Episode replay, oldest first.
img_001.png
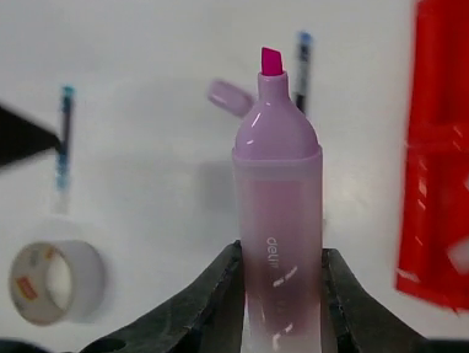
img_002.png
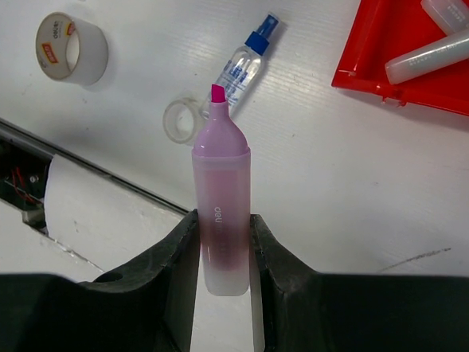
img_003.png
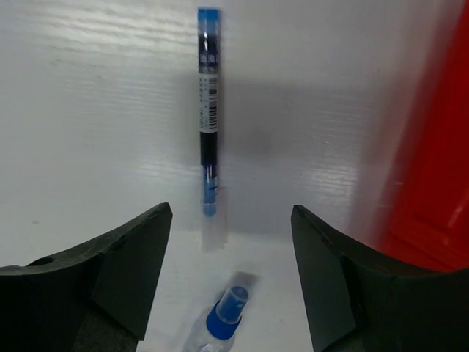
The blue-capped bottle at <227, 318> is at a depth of 200 mm.
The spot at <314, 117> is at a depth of 157 mm.
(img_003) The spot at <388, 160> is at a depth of 168 mm.
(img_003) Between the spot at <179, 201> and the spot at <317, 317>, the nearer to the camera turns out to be the spot at <317, 317>.
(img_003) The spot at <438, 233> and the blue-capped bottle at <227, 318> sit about 142 mm from each other.
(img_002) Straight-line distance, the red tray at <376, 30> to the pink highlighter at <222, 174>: 227 mm.
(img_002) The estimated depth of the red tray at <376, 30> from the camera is 269 mm.
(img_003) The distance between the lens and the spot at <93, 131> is 162 mm.
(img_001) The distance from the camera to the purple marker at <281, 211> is 132 mm.
